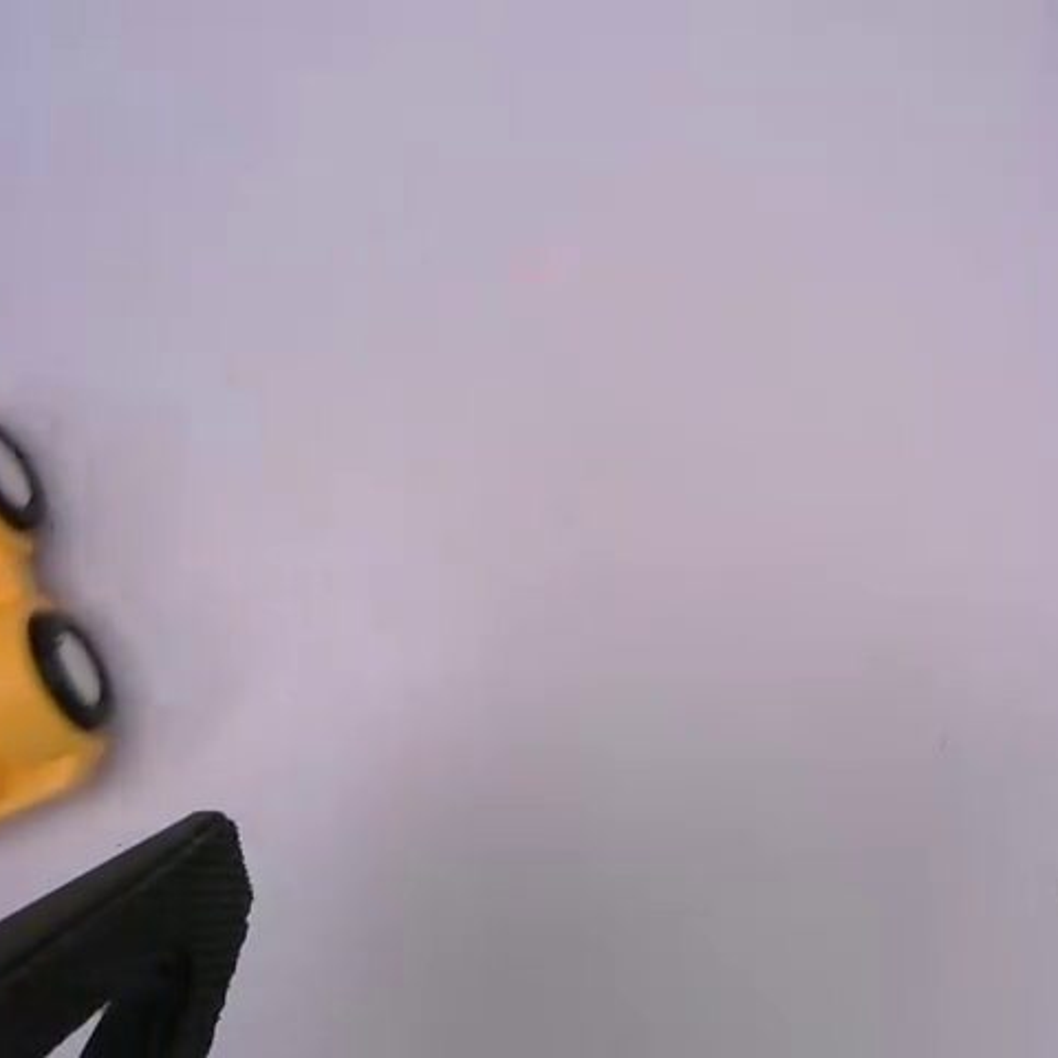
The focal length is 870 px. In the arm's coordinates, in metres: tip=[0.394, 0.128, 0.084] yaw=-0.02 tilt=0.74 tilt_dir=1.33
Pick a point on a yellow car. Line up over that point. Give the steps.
Yellow car: at (29, 706)
Where the gripper would land: (564, 815)
Gap right in the picture ~ -0.108 m
Gap up in the picture ~ 0.023 m
Picture right, in the arm's axes = (cos(yaw), sin(yaw)) = (cos(-0.02), sin(-0.02)) = (1.000, -0.020)
Picture up, in the arm's axes = (-sin(yaw), cos(yaw)) = (0.020, 1.000)
Move = gap right * picture right + gap up * picture up = -0.108 * (1.000, -0.020) + 0.023 * (0.020, 1.000) = (-0.108, 0.025) m
Goal = tip + move = (0.394, 0.128) + (-0.108, 0.025) = (0.286, 0.153) m
Length of the move = sqrt((-0.108)**2 + 0.025**2) = 0.111 m
Lined up before the move (within 0.02 m)? 0.111 >= 0.02, so no
